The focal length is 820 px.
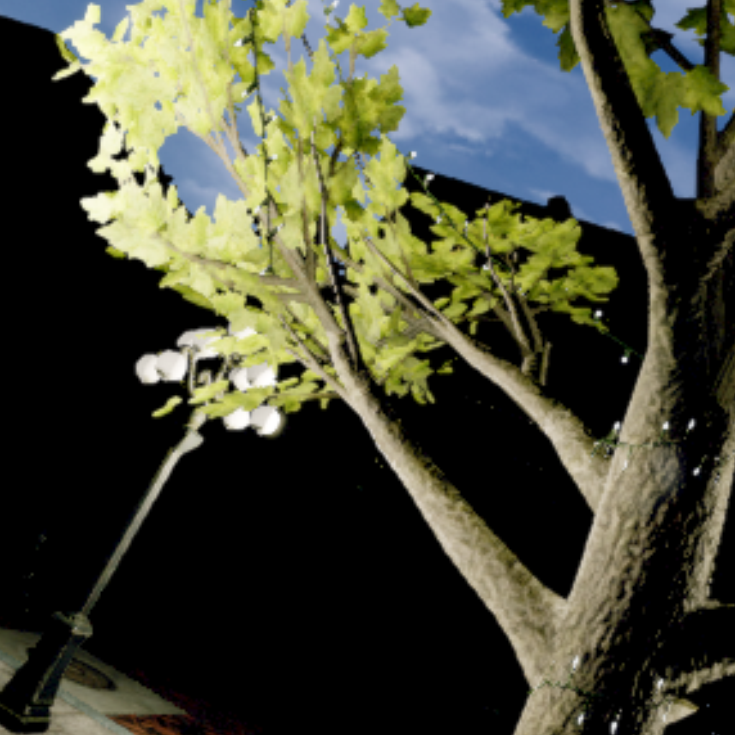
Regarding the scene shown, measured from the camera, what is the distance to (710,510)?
73.3 inches

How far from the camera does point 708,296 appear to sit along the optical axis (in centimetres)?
186

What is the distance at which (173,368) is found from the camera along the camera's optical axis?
21.8 ft

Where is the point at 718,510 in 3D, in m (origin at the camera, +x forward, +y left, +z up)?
(1.89, -0.85, -0.34)

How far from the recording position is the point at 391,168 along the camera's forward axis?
3.08 metres

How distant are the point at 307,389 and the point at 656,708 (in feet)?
5.56

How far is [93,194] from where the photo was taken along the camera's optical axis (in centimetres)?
2356

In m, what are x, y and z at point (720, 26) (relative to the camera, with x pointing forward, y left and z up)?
(1.71, -0.76, 0.72)

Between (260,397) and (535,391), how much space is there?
1.04m

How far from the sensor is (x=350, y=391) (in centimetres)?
234

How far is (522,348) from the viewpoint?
2966mm

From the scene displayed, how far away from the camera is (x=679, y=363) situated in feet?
5.93

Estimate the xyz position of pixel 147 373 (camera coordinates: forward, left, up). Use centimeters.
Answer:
(747, 189, -7)

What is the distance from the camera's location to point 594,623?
1.80 m
